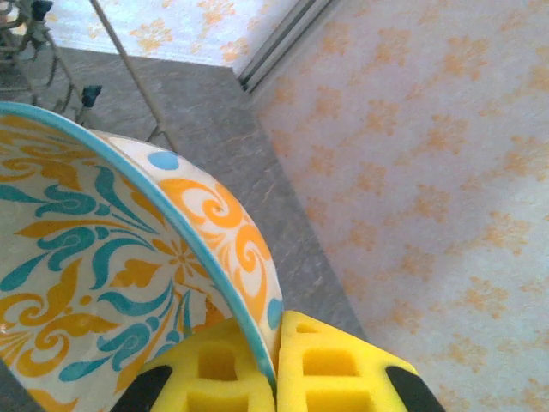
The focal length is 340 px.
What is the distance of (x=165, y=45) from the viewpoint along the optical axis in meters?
0.465

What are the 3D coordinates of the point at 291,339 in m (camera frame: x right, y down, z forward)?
(0.003, 0.030, 0.074)

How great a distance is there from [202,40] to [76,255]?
1.453 feet

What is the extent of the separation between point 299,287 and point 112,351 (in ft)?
1.132

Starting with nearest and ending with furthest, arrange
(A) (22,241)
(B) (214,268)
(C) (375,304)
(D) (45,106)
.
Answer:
(B) (214,268), (A) (22,241), (D) (45,106), (C) (375,304)

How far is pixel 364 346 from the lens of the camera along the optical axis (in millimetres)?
71

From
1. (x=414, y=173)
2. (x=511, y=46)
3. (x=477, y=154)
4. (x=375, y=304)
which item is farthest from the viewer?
(x=375, y=304)

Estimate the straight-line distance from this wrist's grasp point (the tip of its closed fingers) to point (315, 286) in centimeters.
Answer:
40.0

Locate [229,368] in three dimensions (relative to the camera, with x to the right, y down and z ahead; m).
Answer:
(-0.010, 0.035, 0.070)

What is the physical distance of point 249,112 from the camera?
558 mm

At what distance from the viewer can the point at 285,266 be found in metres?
0.460

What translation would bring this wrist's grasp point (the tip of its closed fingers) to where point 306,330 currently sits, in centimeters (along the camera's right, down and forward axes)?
(0.7, -0.5, -1.3)

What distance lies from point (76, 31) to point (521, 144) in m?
0.530

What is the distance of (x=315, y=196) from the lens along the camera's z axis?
59.4cm

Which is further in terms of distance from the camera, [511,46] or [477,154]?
[477,154]

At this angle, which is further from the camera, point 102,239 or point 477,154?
point 477,154

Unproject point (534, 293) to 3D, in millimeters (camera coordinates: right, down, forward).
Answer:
(314, 110, 406)

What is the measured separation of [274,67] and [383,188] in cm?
28.1

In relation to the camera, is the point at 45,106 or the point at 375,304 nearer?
the point at 45,106

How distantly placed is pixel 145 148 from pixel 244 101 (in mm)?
512

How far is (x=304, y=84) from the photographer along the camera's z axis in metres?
0.563

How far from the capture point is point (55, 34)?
0.375m

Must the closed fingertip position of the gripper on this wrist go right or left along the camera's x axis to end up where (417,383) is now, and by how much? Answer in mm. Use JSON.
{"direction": "right", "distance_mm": 24}

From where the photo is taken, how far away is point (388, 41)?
46.0 cm

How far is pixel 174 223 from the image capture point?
0.060 m

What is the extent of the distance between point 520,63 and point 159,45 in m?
0.446

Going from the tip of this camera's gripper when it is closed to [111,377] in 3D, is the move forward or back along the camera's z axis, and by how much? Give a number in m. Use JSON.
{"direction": "forward", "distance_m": 0.036}
